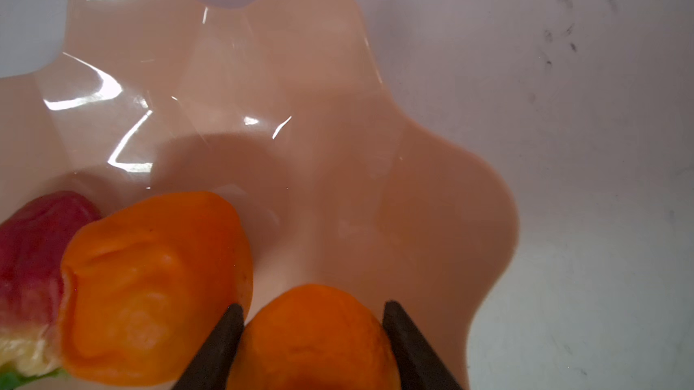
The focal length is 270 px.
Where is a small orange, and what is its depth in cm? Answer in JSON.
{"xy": [345, 355], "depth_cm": 6.8}
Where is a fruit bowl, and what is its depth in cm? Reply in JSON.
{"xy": [185, 95], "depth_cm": 14.8}
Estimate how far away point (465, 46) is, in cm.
16.5
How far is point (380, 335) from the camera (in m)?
0.08
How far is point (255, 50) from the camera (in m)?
0.13
